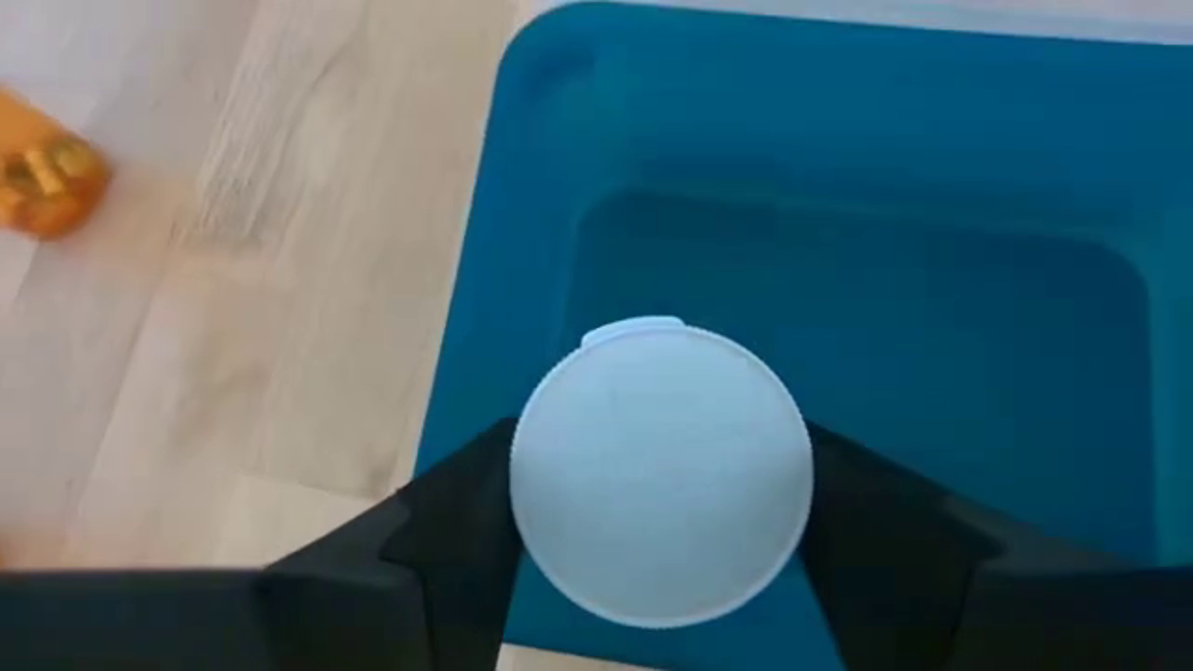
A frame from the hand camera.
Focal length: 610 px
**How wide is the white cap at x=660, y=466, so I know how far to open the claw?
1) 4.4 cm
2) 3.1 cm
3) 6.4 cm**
1

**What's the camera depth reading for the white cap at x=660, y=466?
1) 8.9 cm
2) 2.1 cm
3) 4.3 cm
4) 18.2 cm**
1

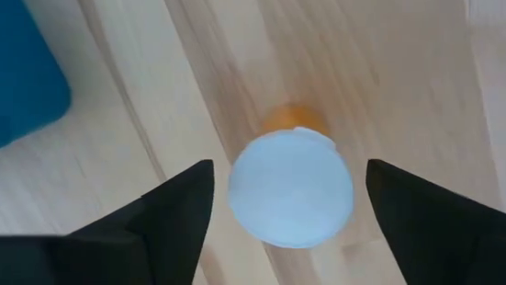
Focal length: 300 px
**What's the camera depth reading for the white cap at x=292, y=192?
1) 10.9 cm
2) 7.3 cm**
1

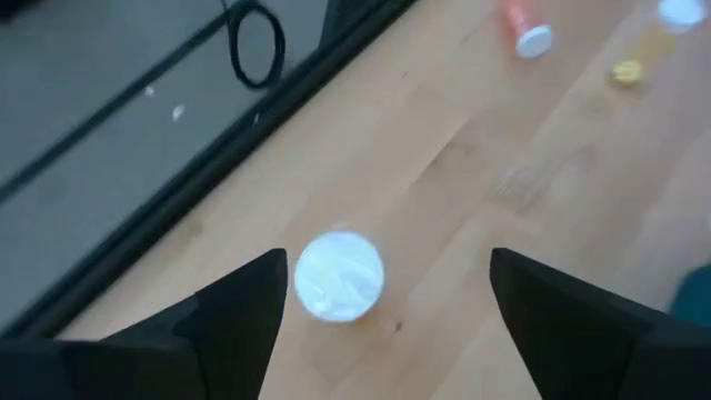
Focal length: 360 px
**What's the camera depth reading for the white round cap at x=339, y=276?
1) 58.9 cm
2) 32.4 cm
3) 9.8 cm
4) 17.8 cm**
4

